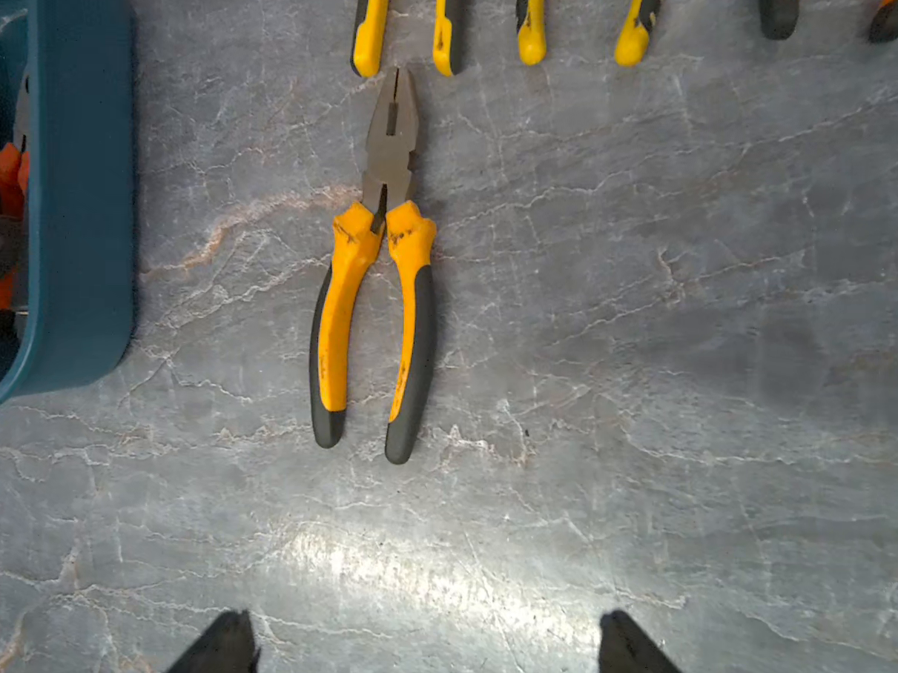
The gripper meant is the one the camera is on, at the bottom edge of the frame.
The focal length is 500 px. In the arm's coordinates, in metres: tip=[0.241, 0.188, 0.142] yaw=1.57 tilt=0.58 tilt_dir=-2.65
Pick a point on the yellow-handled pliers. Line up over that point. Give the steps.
Yellow-handled pliers: pixel (381, 211)
Spot straight below the gripper: (508, 497)
Offset right in the image ≈ -0.055 m
Offset up in the image ≈ 0.120 m
Image right, in the arm's axes = (cos(yaw), sin(yaw)) = (cos(1.57), sin(1.57)) = (0.001, 1.000)
Image up, in the arm's axes = (-sin(yaw), cos(yaw)) = (-1.000, 0.001)
Move = offset right · image right + offset up · image up = -0.055 · (0.001, 1.000) + 0.120 · (-1.000, 0.001) = (-0.120, -0.055) m
New position = tip + move = (0.241, 0.188) + (-0.120, -0.055) = (0.121, 0.133) m
Distance to move = √((-0.120)² + (-0.055)²) = 0.132 m
Already lined up (within 0.02 m)? 0.132 ≥ 0.02, so no
